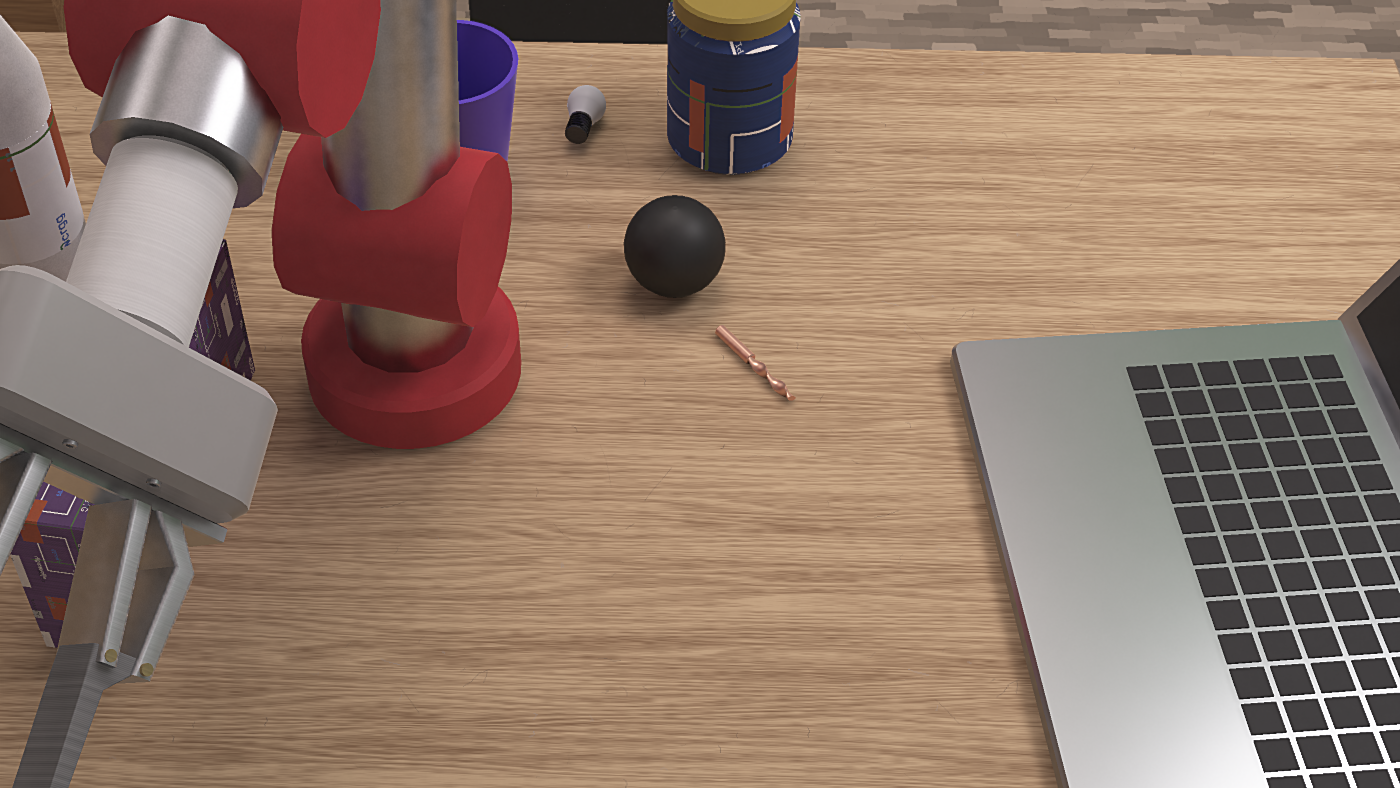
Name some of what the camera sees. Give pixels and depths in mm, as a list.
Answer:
- bulb (583,112): 1128 mm

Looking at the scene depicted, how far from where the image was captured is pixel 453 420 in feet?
3.146

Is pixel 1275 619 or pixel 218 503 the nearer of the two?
pixel 218 503

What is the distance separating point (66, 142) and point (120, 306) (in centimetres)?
51.2

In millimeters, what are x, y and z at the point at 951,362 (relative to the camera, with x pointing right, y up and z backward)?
(132, 17, -1010)

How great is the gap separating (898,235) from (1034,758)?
345mm

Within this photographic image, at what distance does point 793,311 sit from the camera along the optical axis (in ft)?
3.419

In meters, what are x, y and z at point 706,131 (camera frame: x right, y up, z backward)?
(0.004, 0.149, -1.091)

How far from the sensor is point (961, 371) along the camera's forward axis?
996 millimetres

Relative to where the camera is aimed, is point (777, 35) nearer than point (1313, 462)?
No

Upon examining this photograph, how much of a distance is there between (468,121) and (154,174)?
0.373 m

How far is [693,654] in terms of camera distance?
887mm

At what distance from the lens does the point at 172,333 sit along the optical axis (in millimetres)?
673

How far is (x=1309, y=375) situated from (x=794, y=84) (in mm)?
326

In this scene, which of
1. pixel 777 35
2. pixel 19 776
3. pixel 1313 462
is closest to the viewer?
pixel 19 776

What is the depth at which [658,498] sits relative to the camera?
0.951 m

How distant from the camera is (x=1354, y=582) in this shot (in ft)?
2.968

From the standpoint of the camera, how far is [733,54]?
1.048 metres
